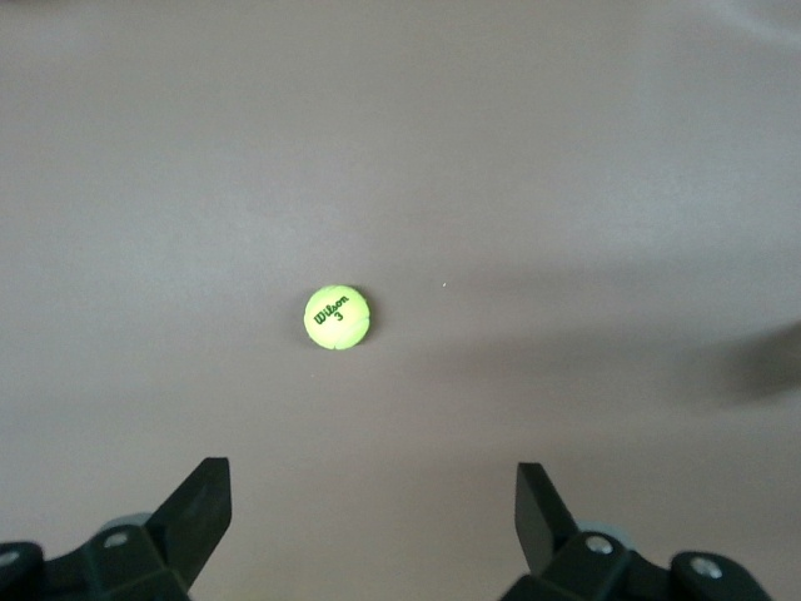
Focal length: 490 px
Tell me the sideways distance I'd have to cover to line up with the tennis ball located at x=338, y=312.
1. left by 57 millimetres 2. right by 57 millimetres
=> 1
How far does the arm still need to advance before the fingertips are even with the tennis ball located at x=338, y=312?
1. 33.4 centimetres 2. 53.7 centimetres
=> 1
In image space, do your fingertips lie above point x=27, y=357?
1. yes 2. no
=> 2
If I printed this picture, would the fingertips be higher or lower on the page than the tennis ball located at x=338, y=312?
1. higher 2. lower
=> 2
